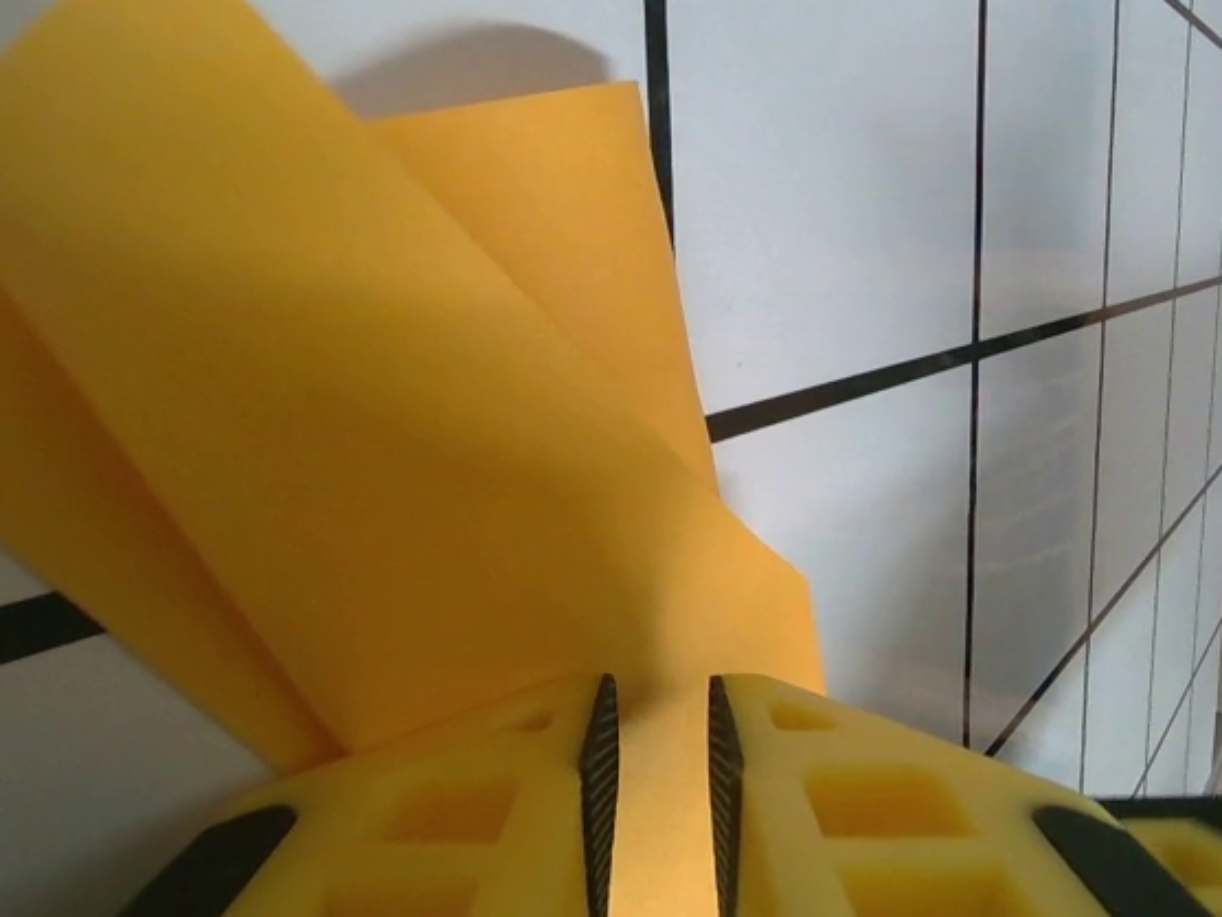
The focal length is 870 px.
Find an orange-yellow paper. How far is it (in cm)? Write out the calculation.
Position in the image: (426, 499)
Endpoints: (233, 599), (536, 310)
Size in pixels = √((536 − 233)² + (599 − 310)²) = 419 px
Actual size ≈ 3.6 cm
Depth = focal length × actual size / size in pixels = 870 × 3.6 / 419 = 7.5 cm
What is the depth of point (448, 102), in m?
0.08
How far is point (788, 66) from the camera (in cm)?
12.2
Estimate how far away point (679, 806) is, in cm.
10.4
